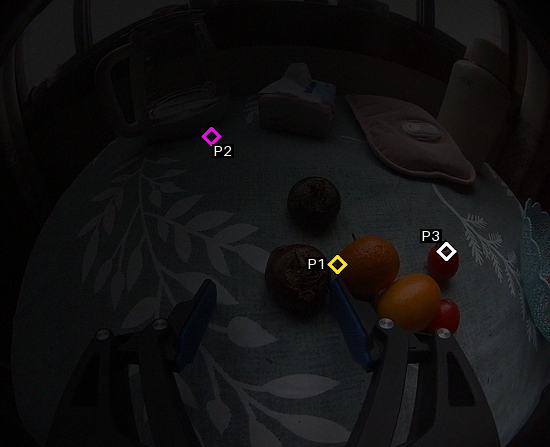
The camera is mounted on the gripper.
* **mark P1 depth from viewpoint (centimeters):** 12.1
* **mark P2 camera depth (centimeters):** 25.7
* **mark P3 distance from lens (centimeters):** 11.8
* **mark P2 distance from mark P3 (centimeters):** 28.9
